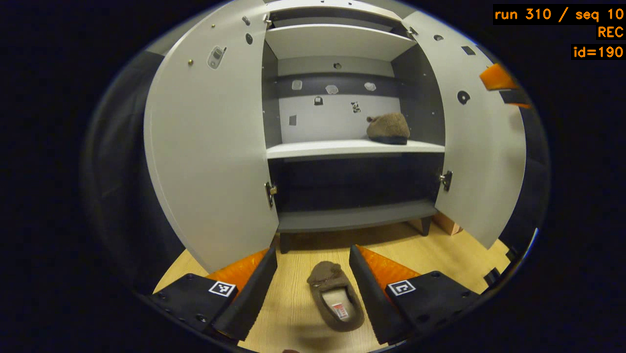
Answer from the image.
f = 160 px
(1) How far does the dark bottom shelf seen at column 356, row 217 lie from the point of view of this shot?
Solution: 36.9 centimetres
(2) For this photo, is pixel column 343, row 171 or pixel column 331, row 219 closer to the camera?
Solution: Pixel column 331, row 219
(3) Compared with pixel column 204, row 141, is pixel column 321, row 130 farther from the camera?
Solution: Yep
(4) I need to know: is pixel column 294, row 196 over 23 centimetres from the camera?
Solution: Yep
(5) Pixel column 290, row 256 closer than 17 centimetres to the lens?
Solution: Nope
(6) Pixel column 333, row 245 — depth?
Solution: 39.0 centimetres
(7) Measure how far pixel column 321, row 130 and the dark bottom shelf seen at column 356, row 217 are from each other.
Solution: 36.9 centimetres
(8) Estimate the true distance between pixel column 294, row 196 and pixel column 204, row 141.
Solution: 38.9 centimetres
